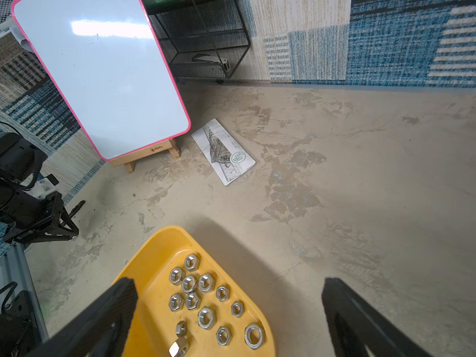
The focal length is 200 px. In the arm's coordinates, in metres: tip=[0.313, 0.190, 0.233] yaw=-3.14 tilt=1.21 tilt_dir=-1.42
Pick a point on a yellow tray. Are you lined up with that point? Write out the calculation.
Yellow tray: pixel (161, 254)
Going straight down, the gripper lands at: (291, 338)
Error right in the picture ≈ -0.200 m
Error up in the picture ≈ 0.112 m
Picture right, in the arm's axes = (cos(yaw), sin(yaw)) = (cos(-3.14), sin(-3.14)) = (-1.000, -0.002)
Picture up, in the arm's axes = (-sin(yaw), cos(yaw)) = (0.002, -1.000)
Move = error right × picture right + error up × picture up = -0.200 × (-1.000, -0.002) + 0.112 × (0.002, -1.000) = (0.200, -0.112) m
New position = tip + move = (0.313, 0.190) + (0.200, -0.112) = (0.513, 0.078) m
Length of the move = √(0.200² + (-0.112)²) = 0.229 m
Lined up (within 0.02 m)? 0.229 ≥ 0.02, so no
